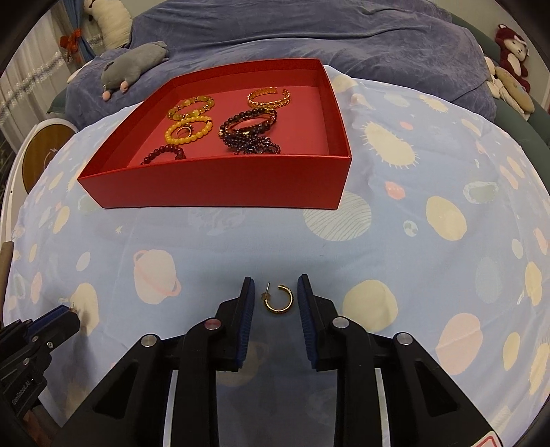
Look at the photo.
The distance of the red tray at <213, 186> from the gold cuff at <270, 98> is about 7.5 in.
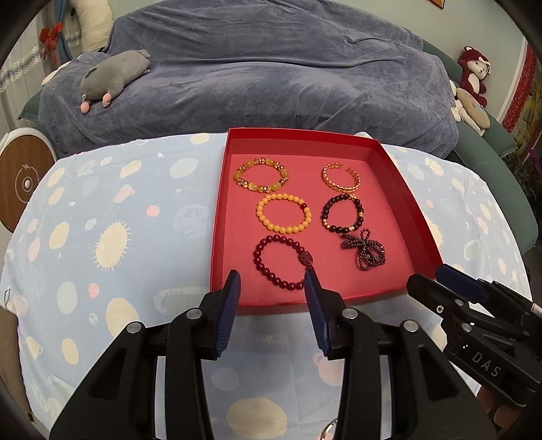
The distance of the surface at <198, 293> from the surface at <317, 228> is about 5.9 in.
